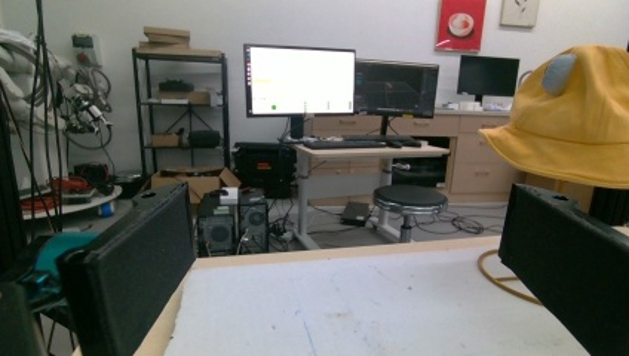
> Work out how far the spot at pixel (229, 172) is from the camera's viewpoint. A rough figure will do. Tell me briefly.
2.7 meters from the camera.
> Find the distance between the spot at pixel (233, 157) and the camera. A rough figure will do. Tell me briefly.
2.9 meters or so.
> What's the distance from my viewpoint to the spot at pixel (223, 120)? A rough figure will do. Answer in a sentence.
Its depth is about 2.8 meters.
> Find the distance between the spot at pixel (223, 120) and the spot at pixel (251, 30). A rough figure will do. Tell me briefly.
Straight line: 0.9 meters.
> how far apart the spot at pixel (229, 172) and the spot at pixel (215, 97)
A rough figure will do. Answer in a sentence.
They're about 0.7 meters apart.
